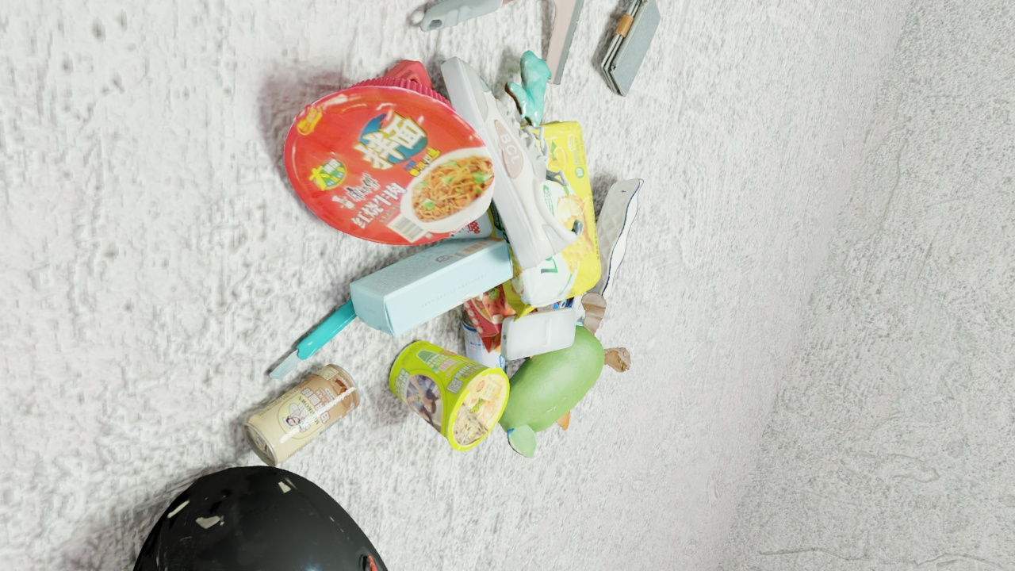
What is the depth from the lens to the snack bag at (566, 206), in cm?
92.1
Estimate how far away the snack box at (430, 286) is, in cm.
81.8
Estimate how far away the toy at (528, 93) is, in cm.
85.2
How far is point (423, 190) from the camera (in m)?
0.729
